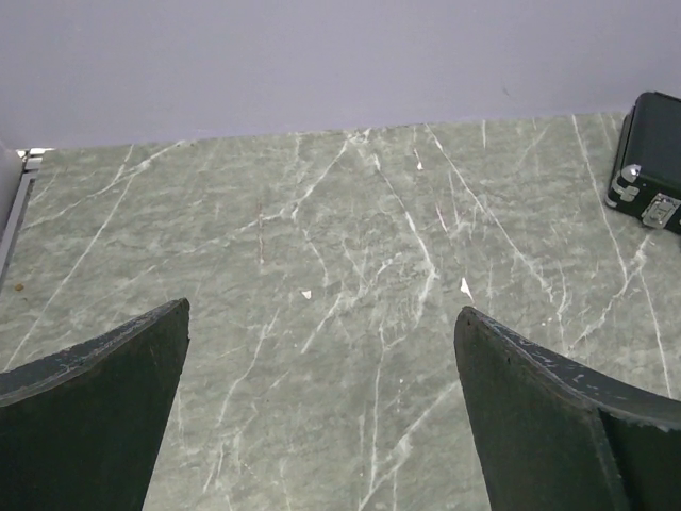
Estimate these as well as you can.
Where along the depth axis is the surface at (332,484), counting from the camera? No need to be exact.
Around 39 cm.

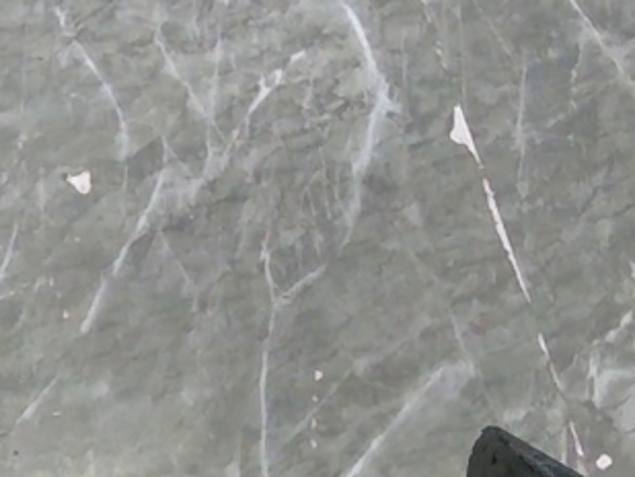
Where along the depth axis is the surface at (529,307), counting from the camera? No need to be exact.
Around 40 cm.

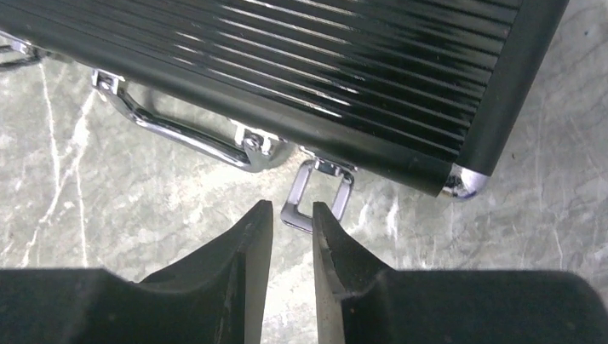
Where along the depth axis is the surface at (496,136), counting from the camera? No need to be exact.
Around 12 cm.

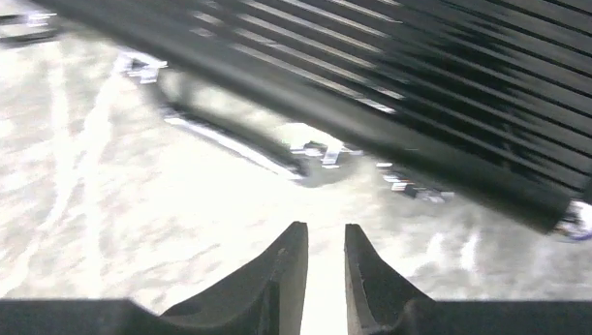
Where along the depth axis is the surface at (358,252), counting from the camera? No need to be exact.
Around 11 cm.

